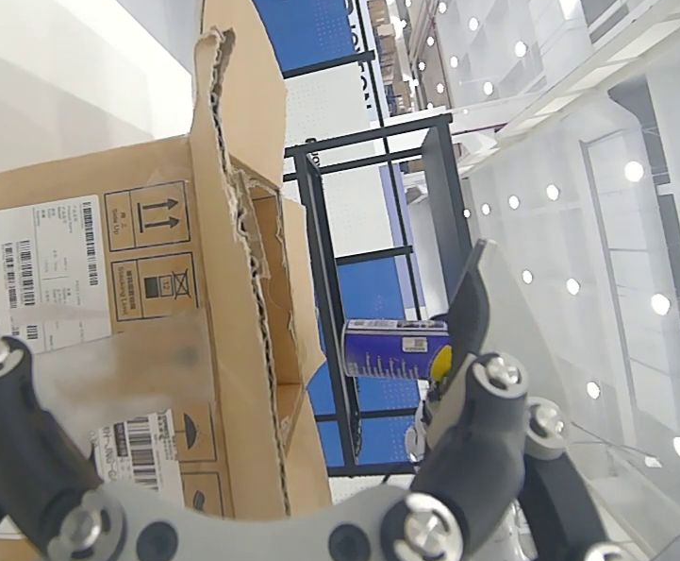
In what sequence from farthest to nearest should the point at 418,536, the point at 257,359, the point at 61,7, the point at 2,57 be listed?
1. the point at 61,7
2. the point at 2,57
3. the point at 257,359
4. the point at 418,536

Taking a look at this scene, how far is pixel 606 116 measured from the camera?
15.985 feet

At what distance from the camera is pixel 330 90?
3.166 m

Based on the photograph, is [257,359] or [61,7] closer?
[257,359]

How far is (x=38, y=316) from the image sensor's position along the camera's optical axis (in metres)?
0.226

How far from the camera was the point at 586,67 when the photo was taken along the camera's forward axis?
431.2 cm

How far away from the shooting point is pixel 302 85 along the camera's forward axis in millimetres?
3177

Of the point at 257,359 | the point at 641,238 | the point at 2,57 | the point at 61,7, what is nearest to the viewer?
the point at 257,359

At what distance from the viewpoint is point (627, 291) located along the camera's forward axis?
5177 millimetres

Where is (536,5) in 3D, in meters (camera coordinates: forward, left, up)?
(4.642, -2.031, 2.806)

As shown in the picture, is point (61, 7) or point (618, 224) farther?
point (618, 224)

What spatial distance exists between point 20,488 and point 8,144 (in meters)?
0.314

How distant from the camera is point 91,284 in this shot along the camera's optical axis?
0.225 meters

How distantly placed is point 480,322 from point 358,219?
10.261ft

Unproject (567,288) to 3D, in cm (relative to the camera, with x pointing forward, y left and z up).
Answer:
(583.2, -265.0, -7.6)

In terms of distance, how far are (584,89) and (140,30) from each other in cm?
522.5

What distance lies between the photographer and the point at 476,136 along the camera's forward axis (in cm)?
561.4

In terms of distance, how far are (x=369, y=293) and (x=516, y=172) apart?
383.1 centimetres

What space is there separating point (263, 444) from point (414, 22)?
575.0 cm

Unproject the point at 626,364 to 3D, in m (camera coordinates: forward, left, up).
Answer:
(5.364, -3.006, -0.863)

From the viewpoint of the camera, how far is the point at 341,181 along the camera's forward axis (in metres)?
3.170

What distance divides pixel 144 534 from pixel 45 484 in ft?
0.057
